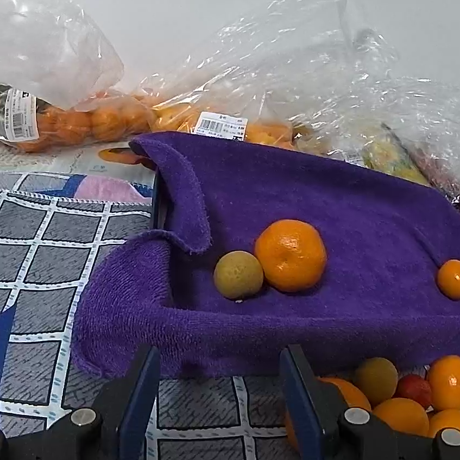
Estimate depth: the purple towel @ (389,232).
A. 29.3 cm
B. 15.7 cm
A. 29.3 cm
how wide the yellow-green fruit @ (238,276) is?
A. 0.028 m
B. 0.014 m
A. 0.028 m
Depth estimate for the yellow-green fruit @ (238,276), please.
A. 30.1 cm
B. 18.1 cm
B. 18.1 cm
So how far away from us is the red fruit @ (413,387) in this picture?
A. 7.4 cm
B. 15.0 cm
B. 15.0 cm
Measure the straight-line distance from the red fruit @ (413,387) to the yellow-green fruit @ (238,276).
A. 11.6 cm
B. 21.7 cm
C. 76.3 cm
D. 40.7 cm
A. 11.6 cm
